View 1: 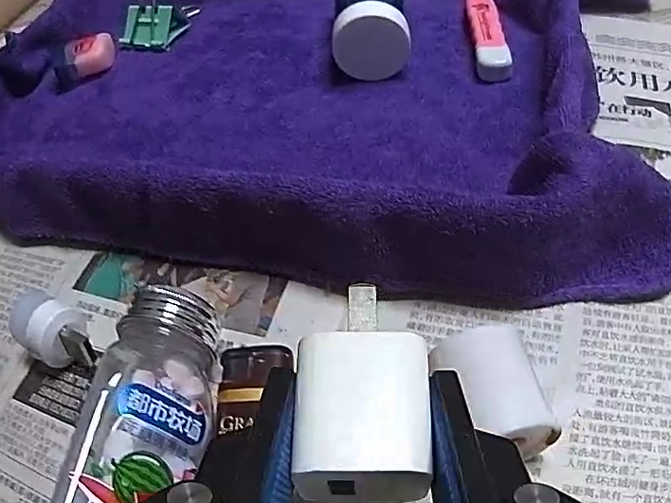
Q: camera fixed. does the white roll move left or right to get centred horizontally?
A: left
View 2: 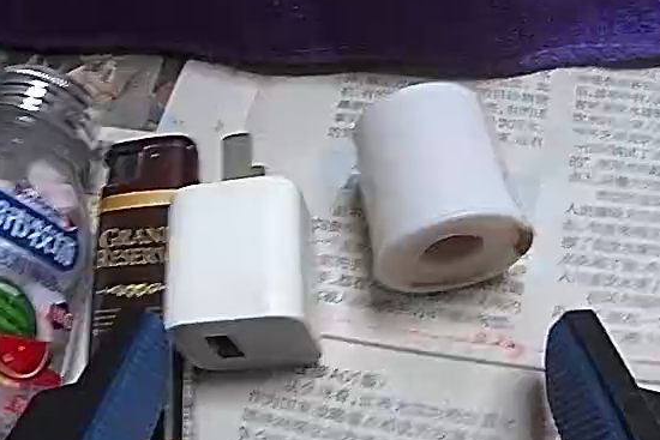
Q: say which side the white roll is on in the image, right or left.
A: right
